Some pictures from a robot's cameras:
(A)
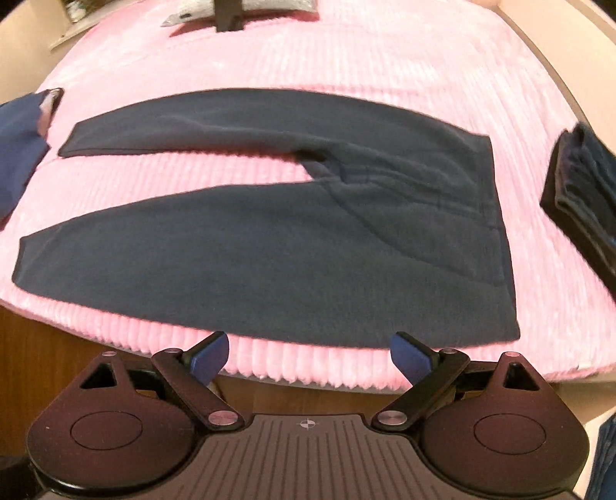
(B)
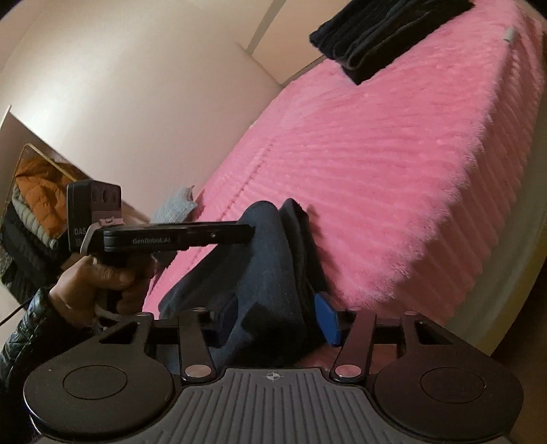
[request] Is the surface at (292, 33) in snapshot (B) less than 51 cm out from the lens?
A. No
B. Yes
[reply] A
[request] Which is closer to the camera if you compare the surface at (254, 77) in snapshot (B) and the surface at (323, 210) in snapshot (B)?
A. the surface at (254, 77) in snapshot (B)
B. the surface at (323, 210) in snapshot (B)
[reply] B
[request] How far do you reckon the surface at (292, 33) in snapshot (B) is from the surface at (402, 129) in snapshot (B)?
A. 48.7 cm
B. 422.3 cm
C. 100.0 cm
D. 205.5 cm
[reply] C
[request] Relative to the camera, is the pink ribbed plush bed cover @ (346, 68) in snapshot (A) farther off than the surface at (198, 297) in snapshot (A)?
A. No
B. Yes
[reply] B
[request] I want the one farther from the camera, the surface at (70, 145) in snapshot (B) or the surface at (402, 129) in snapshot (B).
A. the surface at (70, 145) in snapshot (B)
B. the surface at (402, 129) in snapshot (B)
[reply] A
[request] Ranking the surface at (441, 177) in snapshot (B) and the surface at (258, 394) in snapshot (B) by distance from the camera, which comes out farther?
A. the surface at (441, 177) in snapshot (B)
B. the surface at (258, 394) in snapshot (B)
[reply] A
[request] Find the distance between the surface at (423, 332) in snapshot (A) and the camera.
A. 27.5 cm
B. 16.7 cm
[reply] A
